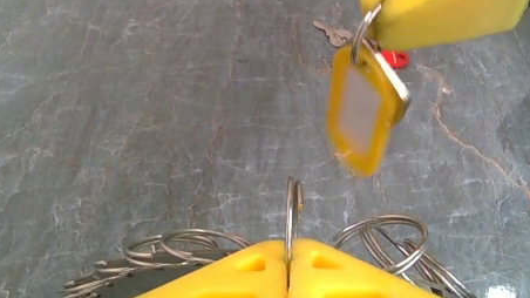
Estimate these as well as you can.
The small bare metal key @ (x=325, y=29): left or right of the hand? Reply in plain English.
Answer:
Looks like right.
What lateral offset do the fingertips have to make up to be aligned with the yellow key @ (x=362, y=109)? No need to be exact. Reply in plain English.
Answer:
My estimate is 2 centimeters right.
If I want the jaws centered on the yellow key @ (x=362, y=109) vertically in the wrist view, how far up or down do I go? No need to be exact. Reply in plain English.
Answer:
Moving 2 centimeters up aligns it.
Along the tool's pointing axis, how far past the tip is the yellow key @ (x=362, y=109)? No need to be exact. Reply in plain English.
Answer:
3 centimeters.
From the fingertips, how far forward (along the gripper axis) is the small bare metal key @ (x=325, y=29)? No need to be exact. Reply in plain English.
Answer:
Approx. 30 centimeters.
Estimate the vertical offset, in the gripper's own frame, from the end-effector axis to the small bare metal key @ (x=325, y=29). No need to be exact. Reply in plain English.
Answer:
Move 5 centimeters down.
